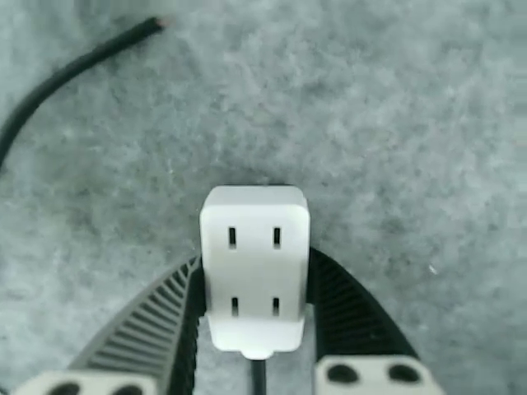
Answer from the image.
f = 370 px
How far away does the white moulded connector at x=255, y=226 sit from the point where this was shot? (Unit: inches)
Somewhere near 4.0 inches.
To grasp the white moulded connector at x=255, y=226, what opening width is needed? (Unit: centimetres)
I'd put it at 2.9 centimetres.
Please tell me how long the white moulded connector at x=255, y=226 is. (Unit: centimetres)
Around 5.4 centimetres long.
